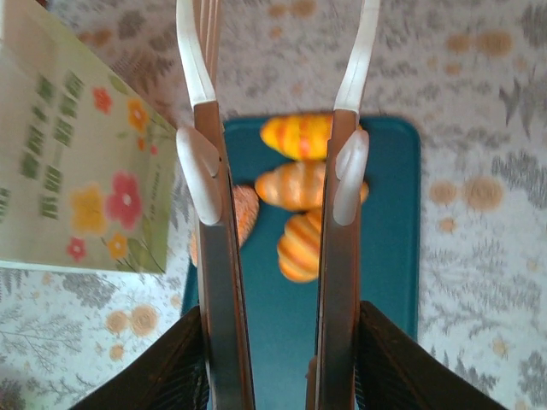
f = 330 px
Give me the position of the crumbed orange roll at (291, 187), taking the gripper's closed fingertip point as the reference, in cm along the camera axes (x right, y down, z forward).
(1.8, -5.6, 28.6)
